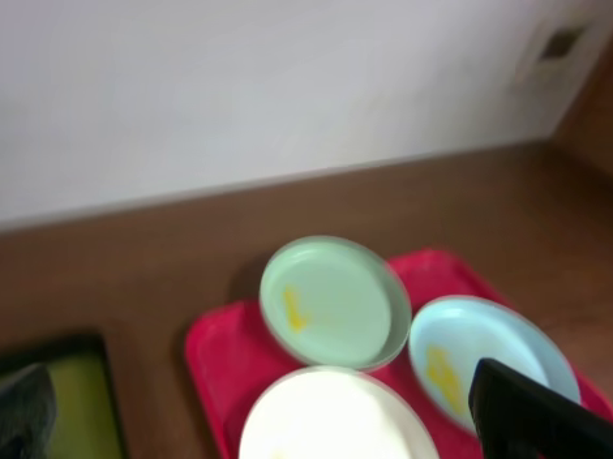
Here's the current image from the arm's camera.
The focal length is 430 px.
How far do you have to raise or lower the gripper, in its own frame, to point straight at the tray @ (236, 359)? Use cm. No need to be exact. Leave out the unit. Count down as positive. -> +26
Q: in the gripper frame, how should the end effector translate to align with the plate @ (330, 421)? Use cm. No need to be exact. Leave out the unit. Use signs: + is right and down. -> +7, +29
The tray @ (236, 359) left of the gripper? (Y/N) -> Y.
